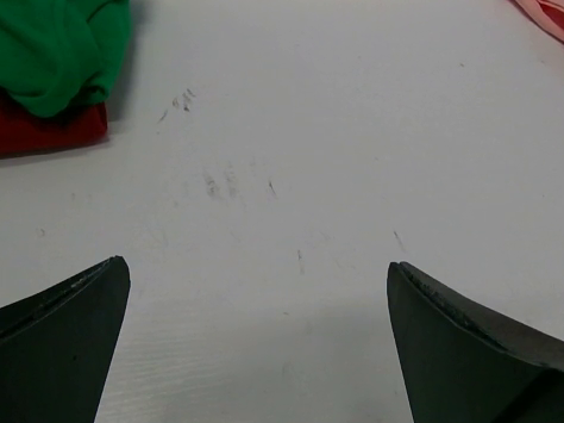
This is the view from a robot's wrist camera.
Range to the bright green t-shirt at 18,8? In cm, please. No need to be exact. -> 29 centimetres
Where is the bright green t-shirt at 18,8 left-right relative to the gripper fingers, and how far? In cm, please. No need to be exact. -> left: 16 centimetres
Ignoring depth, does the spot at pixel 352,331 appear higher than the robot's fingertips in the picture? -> no
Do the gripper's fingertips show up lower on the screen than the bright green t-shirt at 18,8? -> yes
